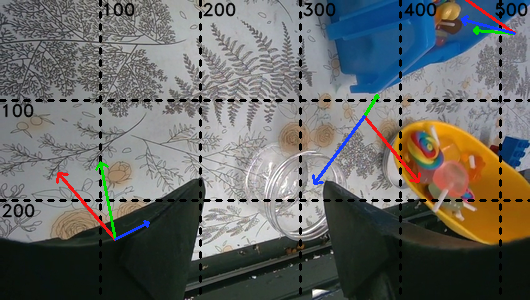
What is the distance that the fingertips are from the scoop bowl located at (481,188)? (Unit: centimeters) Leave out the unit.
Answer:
16.4
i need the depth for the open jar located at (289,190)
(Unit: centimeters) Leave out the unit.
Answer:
30.7
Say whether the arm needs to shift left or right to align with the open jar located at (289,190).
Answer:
right
